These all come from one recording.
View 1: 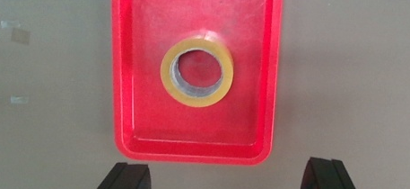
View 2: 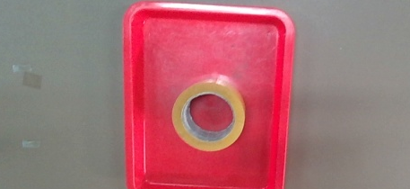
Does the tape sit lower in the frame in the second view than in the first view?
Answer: yes
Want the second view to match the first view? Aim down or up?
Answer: down
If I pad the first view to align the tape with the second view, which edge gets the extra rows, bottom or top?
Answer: top
